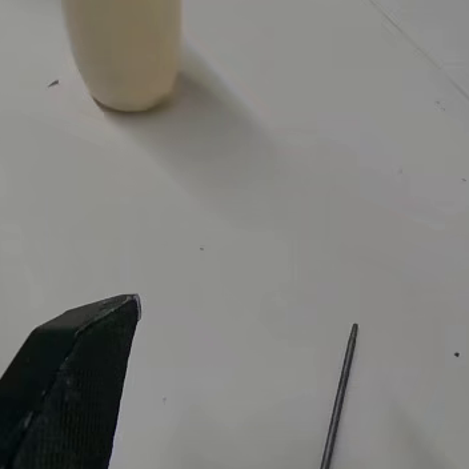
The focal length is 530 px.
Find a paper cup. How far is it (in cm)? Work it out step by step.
Position in the image: (117, 20)
Edges: (67, 27), (180, 27)
Size in pixels = 180 - 67 = 113 px
Physical size ~ 5.4 cm
Depth = focal length * physical size / size in pixels = 530 * 5.4 / 113 = 25.3 cm
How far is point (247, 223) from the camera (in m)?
0.259
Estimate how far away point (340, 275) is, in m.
0.250
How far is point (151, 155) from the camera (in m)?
0.273
